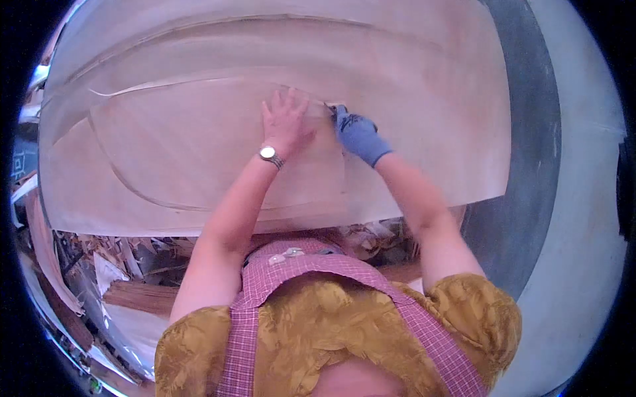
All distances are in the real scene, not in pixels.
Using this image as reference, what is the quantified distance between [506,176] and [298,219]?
3.880ft

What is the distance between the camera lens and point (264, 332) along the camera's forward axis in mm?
156

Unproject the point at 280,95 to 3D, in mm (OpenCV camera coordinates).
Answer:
(-93, -215, 419)

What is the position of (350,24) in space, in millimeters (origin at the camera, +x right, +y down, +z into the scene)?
(78, -466, 425)

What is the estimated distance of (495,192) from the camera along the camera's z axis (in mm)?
811

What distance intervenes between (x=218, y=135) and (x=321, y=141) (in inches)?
9.95

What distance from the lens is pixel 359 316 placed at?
17.9 cm

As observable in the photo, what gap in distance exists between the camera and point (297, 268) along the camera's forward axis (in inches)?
8.46

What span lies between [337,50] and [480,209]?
2002mm

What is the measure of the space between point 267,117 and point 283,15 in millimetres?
303

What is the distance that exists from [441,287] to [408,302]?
0.155 ft

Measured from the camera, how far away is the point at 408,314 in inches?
7.63

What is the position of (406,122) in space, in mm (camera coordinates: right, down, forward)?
(248, -200, 543)

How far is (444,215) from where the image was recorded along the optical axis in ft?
1.051

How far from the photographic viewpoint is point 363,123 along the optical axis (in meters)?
0.425

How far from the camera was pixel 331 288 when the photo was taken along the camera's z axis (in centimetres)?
20.4

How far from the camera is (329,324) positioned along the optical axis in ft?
0.599
